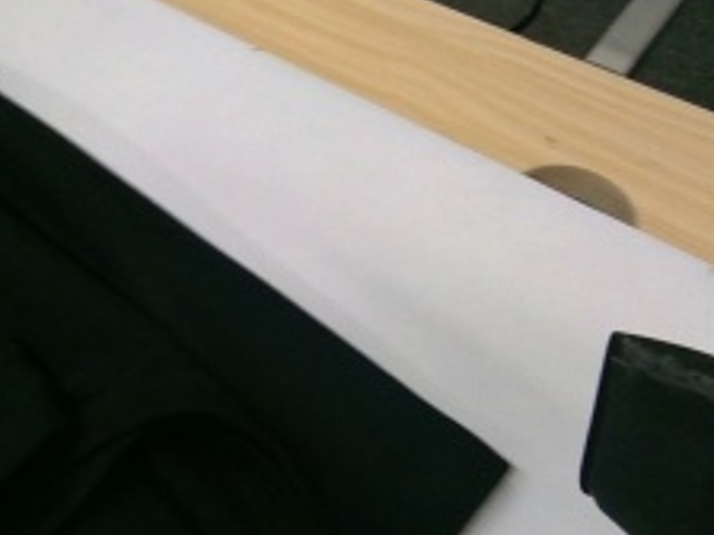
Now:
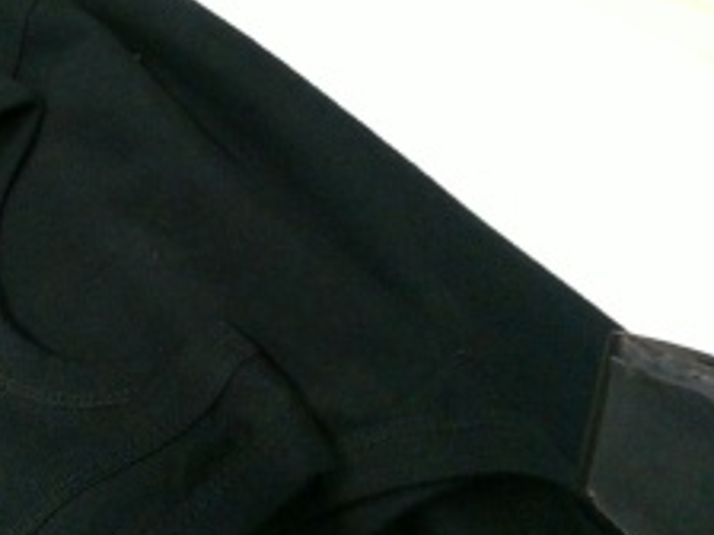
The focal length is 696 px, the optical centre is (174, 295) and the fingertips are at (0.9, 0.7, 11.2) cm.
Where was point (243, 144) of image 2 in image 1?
[17, 194]
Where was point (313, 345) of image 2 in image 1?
[66, 343]
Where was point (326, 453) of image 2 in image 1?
[62, 419]
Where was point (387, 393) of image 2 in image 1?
[112, 370]
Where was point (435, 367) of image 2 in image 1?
[146, 347]
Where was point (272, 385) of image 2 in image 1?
[29, 375]
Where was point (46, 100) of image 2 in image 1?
out of view
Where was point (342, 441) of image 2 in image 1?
[81, 410]
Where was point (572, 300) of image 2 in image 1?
[260, 289]
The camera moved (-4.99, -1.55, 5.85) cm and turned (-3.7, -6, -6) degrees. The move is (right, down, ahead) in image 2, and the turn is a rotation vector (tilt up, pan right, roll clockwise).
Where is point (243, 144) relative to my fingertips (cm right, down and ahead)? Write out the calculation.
Match in image 1: (17, 194)
Lens distortion: small
Corrected for the turn = (17, 194) rotated by (3.7, 6, 6) degrees = (104, 138)
Disparity in x = 104 − 243 = -139 px
Pixels from centre = 104 − 174 = -70 px
Depth = (focal length × move right − pixels from centre × move ahead) / disparity = (696 × (-4.99) − (-70) × 5.85) / (-139) = (-3473.04 − (-409.5)) / (-139) = -3063.54 / (-139) = 22.0 cm
Right of the camera = (x − centre x) × depth / focal length = (243 − 174) × 22.0 / 696 = 2.2 cm
Down from the camera = (y − centre y) × depth / focal length = (144 − 295) × 22.0 / 696 = -4.8 cm
From the fingertips = (right, down, depth) − fingertips = (2.2, -4.8, 22.0) − (0.9, 0.7, 11.2) = (1.3, -5.5, 10.8) cm
Is that point where the fingertips would close? no
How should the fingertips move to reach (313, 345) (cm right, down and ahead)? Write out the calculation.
Match in image 1: (66, 343)
Lens distortion: small
Corrected for the turn = (66, 343) rotated by (3.7, 6, 6) degrees = (138, 290)
Disparity in x = 138 − 313 = -175 px
Pixels from centre = 138 − 174 = -36 px
Depth = (focal length × move right − pixels from centre × move ahead) / disparity = (696 × (-4.99) − (-36) × 5.85) / (-175) = (-3473.04 − (-210.6)) / (-175) = -3262.44 / (-175) = 18.6 cm
Right of the camera = (x − centre x) × depth / focal length = (313 − 174) × 18.6 / 696 = 3.7 cm
Down from the camera = (y − centre y) × depth / focal length = (345 − 295) × 18.6 / 696 = 1.3 cm
From the fingertips = (right, down, depth) − fingertips = (3.7, 1.3, 18.6) − (0.9, 0.7, 11.2) = (2.8, 0.6, 7.4) cm
Is that point where the fingertips would close? no
